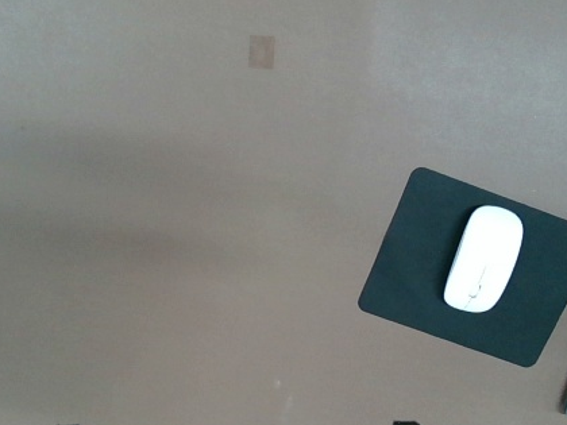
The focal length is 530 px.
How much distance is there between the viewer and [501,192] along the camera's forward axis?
1.732 feet

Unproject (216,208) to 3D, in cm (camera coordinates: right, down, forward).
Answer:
(-6.9, -0.4, 53.6)

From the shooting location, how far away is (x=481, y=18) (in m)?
0.496

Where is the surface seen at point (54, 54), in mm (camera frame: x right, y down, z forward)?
(-223, -154, 509)

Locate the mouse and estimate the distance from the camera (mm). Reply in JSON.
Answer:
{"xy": [485, 259], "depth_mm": 523}

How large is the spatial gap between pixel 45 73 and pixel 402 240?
0.394 m

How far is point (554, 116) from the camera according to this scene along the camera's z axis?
0.512 m

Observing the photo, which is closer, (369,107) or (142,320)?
(369,107)

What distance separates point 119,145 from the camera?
0.525 metres

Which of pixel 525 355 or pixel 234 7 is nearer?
pixel 234 7

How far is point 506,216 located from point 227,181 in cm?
27.9

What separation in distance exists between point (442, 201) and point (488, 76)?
0.127 metres

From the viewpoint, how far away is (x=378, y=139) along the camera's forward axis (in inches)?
20.48

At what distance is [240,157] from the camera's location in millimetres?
526

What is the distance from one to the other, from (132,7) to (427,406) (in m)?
0.516

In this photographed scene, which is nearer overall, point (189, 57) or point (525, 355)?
point (189, 57)

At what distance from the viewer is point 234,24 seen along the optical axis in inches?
19.72

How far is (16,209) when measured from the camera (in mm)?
540
